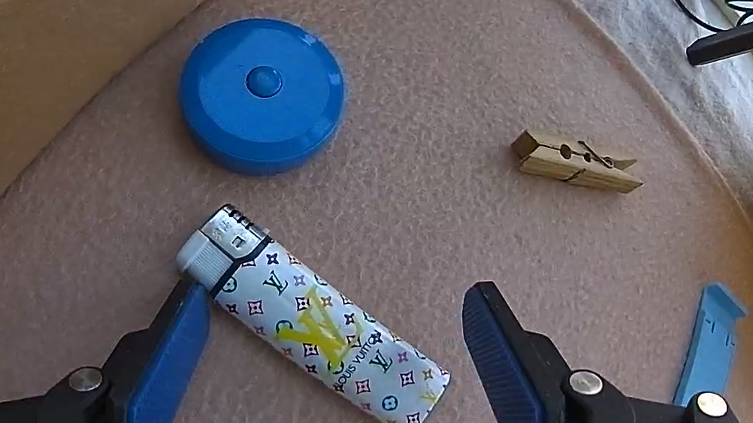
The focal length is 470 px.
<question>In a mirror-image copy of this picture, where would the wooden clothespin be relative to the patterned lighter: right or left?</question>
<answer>left</answer>
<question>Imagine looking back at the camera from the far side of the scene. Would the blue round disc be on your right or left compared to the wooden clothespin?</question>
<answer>right</answer>
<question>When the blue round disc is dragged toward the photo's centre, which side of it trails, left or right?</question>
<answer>left</answer>
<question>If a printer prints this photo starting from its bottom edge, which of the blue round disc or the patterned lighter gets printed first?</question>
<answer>the patterned lighter</answer>
